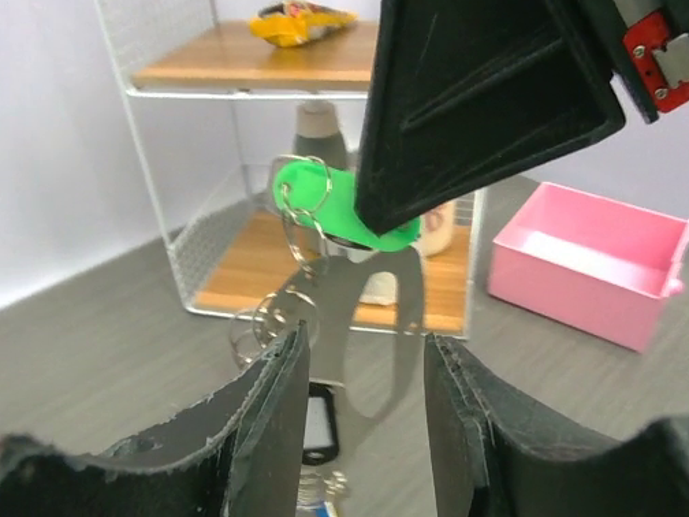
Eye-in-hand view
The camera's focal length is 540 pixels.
depth of the point at (224, 238)
Give it in centimetres. Number only.
66
Need to know if the point at (233, 421) is further from the camera than the point at (12, 101).
No
Give me the depth of the point at (491, 64). Give it in centimetres. Number only.
13
